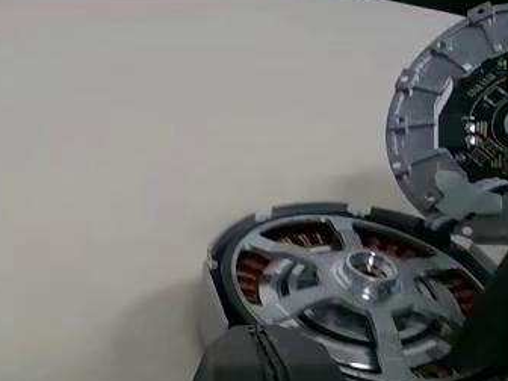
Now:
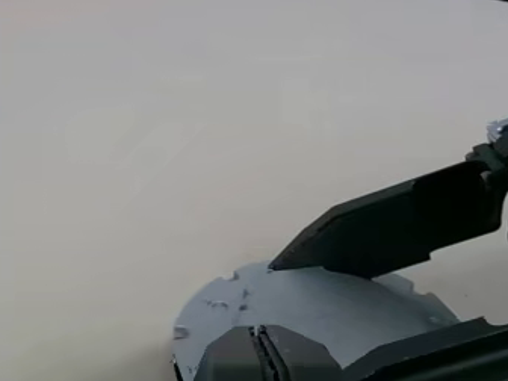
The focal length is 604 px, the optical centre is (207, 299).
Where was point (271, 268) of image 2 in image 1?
moved
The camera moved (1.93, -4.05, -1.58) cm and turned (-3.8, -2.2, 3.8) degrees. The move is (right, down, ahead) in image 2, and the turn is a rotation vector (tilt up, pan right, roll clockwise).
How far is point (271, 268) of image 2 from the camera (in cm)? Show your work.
Match in image 1: it moved, so can't triangulate
Estimated depth ≈ 20.2 cm
